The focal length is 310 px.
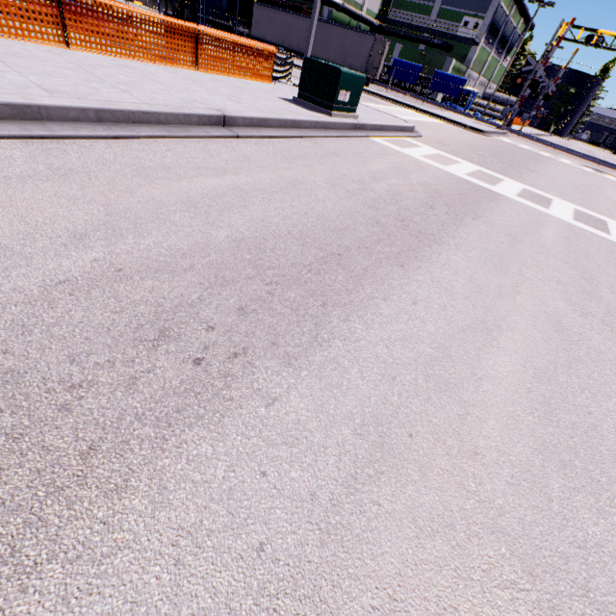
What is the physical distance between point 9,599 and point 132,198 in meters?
3.05

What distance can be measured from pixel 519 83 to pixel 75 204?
34.2 m

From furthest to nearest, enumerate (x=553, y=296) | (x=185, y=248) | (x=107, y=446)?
(x=553, y=296)
(x=185, y=248)
(x=107, y=446)

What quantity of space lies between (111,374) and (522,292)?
4178mm

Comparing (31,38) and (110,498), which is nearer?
(110,498)

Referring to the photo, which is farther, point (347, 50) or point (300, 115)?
point (347, 50)

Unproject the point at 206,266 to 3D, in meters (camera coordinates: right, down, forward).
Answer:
(-0.85, -0.35, 2.57)

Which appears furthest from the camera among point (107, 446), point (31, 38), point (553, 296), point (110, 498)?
point (31, 38)

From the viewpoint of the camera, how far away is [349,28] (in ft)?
87.1

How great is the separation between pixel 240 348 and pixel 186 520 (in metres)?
0.95

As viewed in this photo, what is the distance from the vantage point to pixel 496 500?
5.39 feet

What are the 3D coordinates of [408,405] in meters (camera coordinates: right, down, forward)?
(0.65, 0.63, 1.98)

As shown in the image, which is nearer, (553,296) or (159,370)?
(159,370)

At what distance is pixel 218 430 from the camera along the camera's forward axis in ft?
5.13

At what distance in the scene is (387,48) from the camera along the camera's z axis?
90.2ft

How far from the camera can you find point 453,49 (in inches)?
1861

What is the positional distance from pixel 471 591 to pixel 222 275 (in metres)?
2.36

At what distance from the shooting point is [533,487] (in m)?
1.75

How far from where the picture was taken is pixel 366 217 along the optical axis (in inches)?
169

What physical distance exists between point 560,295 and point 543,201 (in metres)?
6.05

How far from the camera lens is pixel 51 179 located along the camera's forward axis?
3.01 meters

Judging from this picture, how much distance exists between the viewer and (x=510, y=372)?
8.16ft

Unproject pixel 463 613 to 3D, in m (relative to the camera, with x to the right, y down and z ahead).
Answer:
(0.63, 1.24, 1.25)
